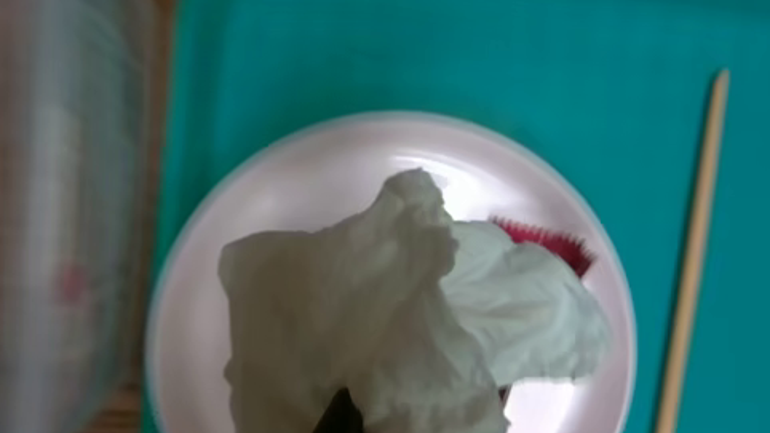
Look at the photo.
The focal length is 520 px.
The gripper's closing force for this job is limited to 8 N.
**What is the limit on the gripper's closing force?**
The gripper's closing force is limited to 8 N.

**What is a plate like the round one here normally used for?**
It is normally used for holding or serving food.

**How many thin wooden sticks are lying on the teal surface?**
There is one thin wooden stick on the teal surface.

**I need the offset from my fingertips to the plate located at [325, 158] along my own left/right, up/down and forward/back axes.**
0.016 metres left, 0.013 metres up and 0.111 metres forward.

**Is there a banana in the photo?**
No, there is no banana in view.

